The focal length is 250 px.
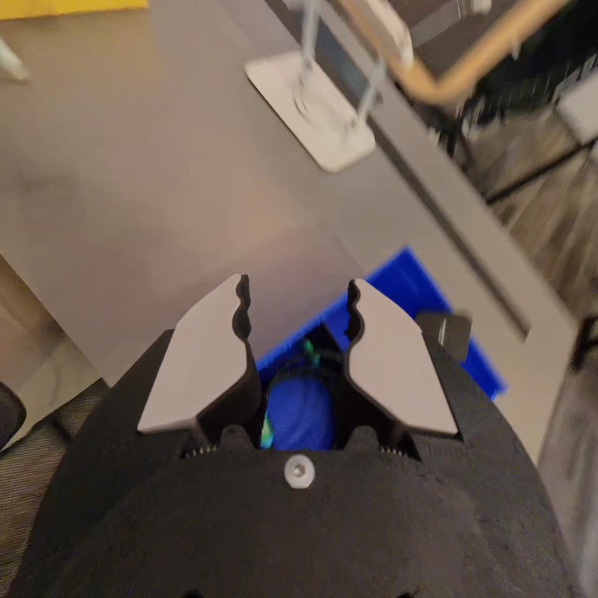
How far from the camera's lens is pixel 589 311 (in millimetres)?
2083

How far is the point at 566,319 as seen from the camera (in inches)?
23.31

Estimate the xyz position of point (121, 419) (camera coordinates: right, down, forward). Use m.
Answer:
(-0.043, 0.029, 0.061)

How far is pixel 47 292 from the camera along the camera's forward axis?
0.808 ft

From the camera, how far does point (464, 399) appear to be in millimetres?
68

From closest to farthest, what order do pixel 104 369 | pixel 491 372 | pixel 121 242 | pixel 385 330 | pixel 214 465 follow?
pixel 214 465
pixel 385 330
pixel 104 369
pixel 121 242
pixel 491 372

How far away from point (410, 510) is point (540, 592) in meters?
0.02

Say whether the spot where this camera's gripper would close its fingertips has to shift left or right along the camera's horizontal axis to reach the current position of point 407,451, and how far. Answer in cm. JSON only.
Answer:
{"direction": "right", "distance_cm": 2.6}

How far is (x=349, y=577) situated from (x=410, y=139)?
0.69 m

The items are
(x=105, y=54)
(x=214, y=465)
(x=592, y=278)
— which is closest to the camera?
(x=214, y=465)

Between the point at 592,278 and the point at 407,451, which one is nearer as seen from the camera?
the point at 407,451

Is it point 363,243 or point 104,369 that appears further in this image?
point 363,243

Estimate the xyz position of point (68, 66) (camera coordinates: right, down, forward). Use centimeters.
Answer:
(-29.0, -29.3, 31.6)

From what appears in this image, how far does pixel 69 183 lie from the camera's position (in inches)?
11.03

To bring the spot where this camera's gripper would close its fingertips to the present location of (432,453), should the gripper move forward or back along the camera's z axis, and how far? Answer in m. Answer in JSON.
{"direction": "back", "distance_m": 0.087}

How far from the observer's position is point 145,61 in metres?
0.36

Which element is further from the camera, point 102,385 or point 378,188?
point 102,385

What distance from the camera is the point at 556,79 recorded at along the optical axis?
1349 millimetres

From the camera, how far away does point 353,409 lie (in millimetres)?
72

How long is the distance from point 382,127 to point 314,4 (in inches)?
9.11

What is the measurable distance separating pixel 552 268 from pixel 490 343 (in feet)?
7.69

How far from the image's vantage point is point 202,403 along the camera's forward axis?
0.213 ft

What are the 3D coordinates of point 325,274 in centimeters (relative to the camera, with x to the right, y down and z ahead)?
(4.0, -3.7, 37.5)

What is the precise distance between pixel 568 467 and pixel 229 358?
2351 millimetres

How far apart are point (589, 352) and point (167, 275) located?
2905 millimetres

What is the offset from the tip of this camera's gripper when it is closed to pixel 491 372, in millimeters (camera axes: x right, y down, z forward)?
(233, 100, 161)

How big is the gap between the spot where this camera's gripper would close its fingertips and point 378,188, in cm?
40.9
